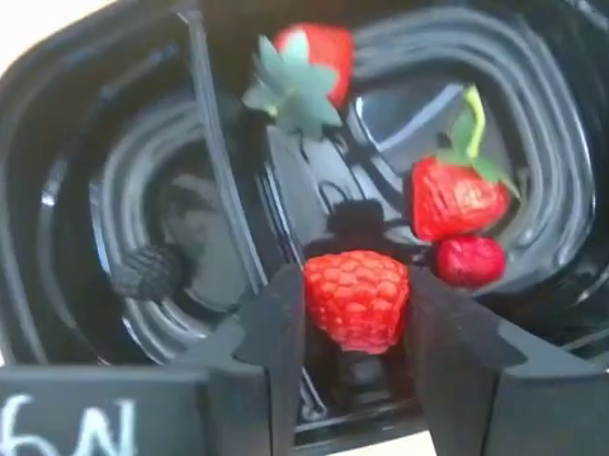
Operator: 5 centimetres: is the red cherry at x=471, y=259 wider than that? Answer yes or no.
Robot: no
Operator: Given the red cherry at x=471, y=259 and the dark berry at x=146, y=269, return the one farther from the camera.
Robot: The dark berry is further away.
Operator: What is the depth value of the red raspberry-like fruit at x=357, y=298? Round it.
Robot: Around 10 centimetres.
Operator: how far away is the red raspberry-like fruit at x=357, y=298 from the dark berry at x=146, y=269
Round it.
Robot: Roughly 9 centimetres.
